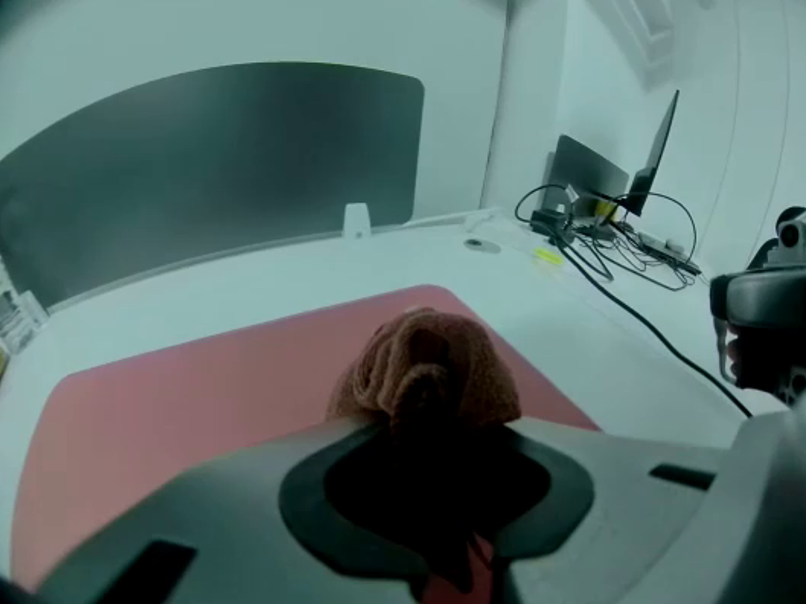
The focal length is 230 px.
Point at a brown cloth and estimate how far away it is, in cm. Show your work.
Position in the image: (430, 369)
Endpoints: (416, 310), (425, 427)
Apparent size = √((425 - 416)² + (427 - 310)²) = 117 px
Actual size ≈ 4.7 cm
Distance from the camera = focal length · actual size / apparent size = 230 · 4.7 / 117 = 9.2 cm
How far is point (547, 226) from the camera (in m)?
0.370
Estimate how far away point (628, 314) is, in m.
0.260
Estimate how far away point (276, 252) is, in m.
0.290
